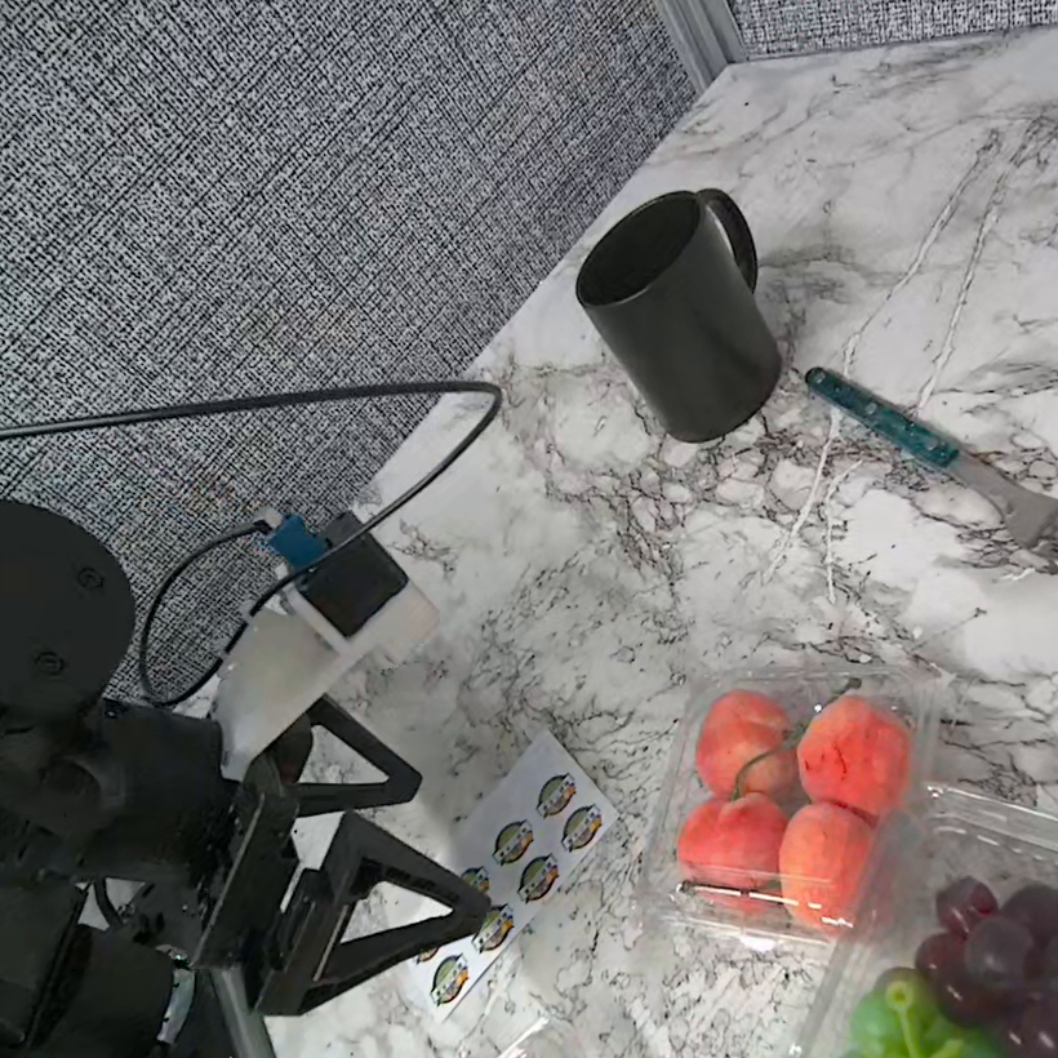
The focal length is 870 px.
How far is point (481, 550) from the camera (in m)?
0.58
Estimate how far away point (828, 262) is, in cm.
54.5
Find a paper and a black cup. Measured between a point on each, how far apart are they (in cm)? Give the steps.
Paper: at (528, 844), depth ≈ 42.4 cm
Black cup: at (666, 285), depth ≈ 43.5 cm
Offset across the image ≈ 26.8 cm
Depth offset = 43.5 - 42.4 = 1.1 cm
Straight-line distance = √(offset across the image² + depth offset²) = √(26.8² + 1.1²) = 26.8 cm
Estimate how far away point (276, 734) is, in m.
0.31
